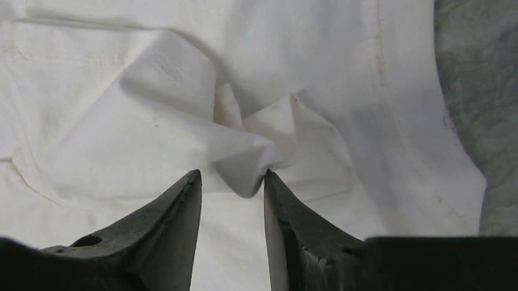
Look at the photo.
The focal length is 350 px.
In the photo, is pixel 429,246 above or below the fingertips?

Below

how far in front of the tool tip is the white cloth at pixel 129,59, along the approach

7.2 cm

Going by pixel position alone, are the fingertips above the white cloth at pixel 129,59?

No

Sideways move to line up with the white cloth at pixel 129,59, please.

Left by 5.8 cm

